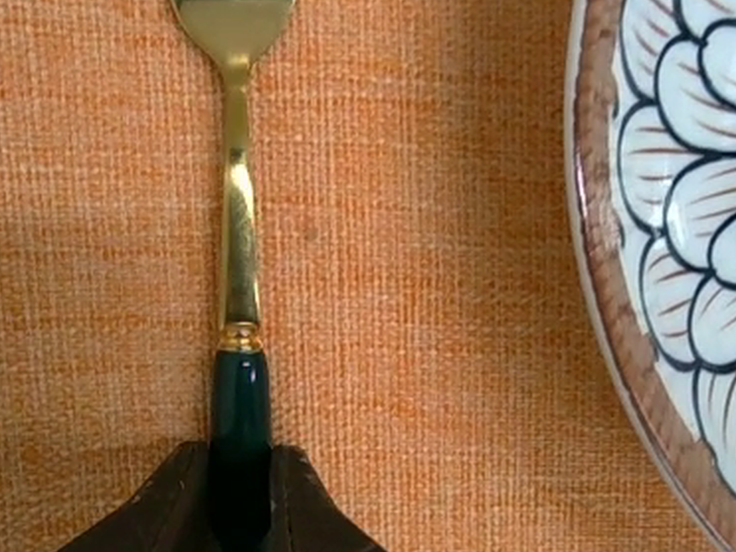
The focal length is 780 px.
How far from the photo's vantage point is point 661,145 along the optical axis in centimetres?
14.6

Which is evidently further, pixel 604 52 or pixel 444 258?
pixel 444 258

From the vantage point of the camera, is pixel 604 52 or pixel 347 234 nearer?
pixel 604 52

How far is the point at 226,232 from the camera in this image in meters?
0.14

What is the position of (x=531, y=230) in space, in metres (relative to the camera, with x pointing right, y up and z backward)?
(0.032, 0.008, -0.158)

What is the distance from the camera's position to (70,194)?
5.25 inches

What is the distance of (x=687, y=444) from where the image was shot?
0.432 ft

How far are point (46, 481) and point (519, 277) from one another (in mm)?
98

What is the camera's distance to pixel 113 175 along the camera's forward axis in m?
0.14

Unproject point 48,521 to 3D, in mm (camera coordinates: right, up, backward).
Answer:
(-59, -45, -133)

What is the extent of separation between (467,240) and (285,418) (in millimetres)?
49

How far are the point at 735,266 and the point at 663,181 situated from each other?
2.5 cm

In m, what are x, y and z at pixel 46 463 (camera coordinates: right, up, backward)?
(-0.059, -0.034, -0.133)

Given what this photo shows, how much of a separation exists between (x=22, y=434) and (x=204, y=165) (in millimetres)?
59

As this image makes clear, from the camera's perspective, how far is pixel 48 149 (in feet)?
0.43

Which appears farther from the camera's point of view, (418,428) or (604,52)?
(418,428)

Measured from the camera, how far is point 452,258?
0.506 feet

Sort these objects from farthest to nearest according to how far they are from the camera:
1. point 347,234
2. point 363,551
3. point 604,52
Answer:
point 347,234
point 604,52
point 363,551

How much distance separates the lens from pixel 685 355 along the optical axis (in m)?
0.14

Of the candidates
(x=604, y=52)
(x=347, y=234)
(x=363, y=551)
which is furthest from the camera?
(x=347, y=234)

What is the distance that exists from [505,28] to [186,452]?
0.10 meters

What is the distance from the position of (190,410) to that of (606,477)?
8.7cm

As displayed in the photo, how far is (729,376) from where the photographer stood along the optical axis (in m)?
0.15
